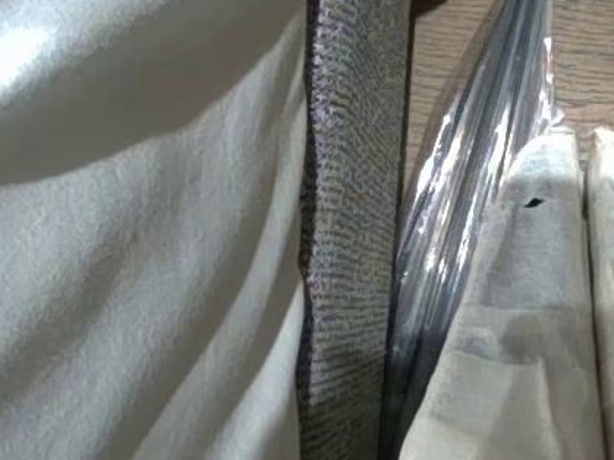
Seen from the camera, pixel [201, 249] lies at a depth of 22.2 cm.
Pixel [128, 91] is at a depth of 18.9 cm.
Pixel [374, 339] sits 46.9 cm from the camera.
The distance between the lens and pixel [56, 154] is 16.9 cm.
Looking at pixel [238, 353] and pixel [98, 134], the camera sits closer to pixel [98, 134].
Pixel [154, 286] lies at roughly 20.2 cm from the camera.
